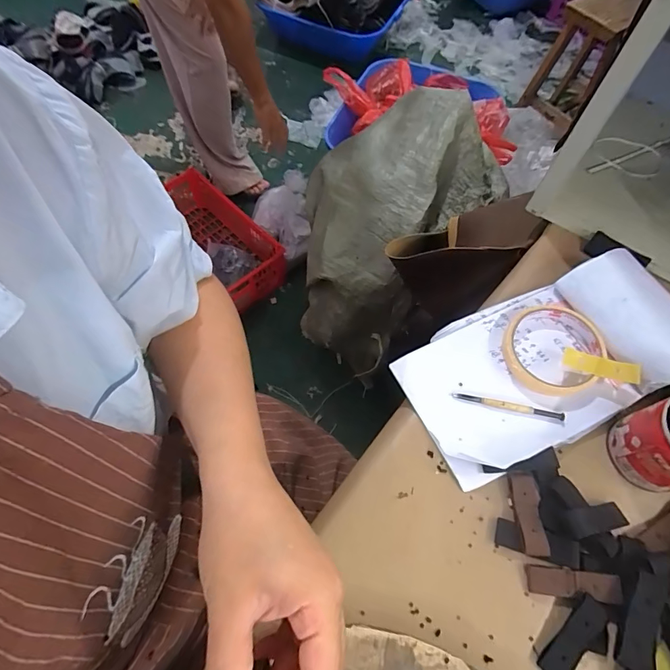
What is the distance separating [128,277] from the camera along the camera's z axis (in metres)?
0.243

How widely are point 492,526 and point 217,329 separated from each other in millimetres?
270

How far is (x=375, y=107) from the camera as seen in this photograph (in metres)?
1.520

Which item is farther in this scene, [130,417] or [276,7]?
[276,7]

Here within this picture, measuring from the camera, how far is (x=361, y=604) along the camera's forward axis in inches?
11.72

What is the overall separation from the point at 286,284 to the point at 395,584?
3.517 ft

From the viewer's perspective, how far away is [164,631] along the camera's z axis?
0.302 m

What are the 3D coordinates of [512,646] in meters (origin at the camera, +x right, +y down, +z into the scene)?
(0.127, 0.222, 0.290)

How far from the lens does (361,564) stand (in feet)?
1.015

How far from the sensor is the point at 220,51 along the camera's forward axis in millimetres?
1087

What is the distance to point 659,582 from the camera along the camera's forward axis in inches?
11.44

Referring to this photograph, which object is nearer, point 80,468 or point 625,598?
point 80,468

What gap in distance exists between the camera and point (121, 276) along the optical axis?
23.8 centimetres

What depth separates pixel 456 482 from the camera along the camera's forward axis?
0.340m

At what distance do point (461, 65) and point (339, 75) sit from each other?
0.798 m

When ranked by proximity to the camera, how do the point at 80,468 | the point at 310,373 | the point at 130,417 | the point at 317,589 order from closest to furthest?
the point at 317,589 < the point at 80,468 < the point at 130,417 < the point at 310,373

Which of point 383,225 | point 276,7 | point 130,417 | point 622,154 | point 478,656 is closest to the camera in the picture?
point 130,417

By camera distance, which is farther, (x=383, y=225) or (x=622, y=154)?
(x=383, y=225)

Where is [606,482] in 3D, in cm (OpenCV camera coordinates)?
(23.0, 12.5, 34.4)

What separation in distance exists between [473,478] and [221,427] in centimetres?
21.6

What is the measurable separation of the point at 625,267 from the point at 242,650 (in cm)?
43.7

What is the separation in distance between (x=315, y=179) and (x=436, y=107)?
0.305 m

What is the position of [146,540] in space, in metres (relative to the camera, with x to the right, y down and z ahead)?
(-0.127, 0.138, 0.272)
